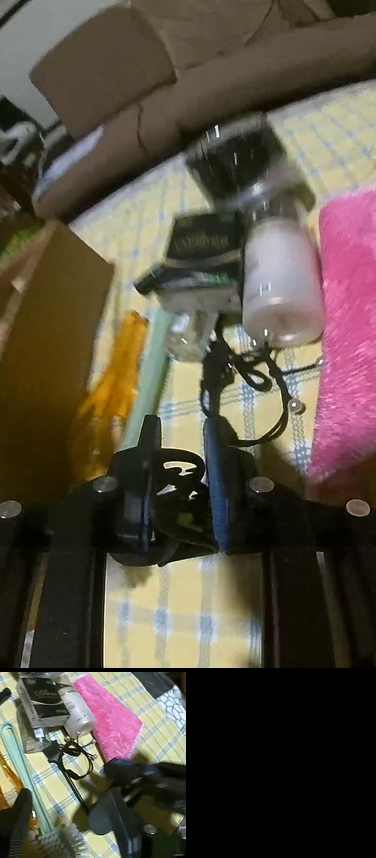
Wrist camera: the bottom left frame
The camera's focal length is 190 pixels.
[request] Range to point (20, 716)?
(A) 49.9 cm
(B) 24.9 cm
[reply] B
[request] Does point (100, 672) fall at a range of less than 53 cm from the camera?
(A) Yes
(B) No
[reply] A
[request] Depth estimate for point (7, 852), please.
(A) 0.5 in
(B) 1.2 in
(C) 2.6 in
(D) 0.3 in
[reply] C
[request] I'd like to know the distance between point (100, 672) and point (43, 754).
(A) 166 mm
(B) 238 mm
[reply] B
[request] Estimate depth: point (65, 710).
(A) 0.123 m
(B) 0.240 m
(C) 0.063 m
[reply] B
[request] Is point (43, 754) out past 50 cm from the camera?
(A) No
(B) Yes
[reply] A
